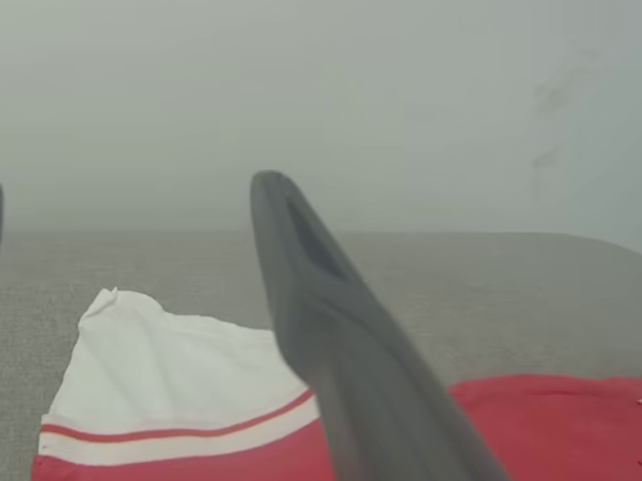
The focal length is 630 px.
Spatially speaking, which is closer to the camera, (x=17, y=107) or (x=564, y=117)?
(x=17, y=107)

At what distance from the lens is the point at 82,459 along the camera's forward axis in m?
0.287

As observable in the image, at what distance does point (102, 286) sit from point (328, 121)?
401 mm

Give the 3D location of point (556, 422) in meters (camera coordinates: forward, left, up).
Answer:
(0.428, -0.133, -0.104)

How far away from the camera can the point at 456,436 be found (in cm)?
7.0

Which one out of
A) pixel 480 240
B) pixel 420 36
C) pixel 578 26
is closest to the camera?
pixel 480 240

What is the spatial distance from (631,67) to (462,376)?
657 mm

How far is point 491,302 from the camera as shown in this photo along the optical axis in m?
0.547

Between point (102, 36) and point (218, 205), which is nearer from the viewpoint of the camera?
point (102, 36)

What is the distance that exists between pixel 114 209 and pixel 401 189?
1.207 ft

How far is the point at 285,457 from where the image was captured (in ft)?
1.110

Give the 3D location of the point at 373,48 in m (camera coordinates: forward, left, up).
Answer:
(0.721, -0.060, 0.217)

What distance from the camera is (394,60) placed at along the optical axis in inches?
29.26

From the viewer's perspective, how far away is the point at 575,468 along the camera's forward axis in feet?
1.306

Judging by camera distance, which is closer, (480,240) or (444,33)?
(480,240)

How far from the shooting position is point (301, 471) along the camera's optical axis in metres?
0.333

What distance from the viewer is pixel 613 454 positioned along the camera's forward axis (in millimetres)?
418

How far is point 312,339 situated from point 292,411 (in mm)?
293

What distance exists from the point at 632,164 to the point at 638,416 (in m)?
0.664

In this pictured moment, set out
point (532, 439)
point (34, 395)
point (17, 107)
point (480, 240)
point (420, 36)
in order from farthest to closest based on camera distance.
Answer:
1. point (420, 36)
2. point (480, 240)
3. point (17, 107)
4. point (532, 439)
5. point (34, 395)

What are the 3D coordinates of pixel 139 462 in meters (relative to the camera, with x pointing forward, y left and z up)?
(0.301, 0.084, -0.104)

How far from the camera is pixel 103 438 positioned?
30.0 cm

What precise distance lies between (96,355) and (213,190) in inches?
15.54
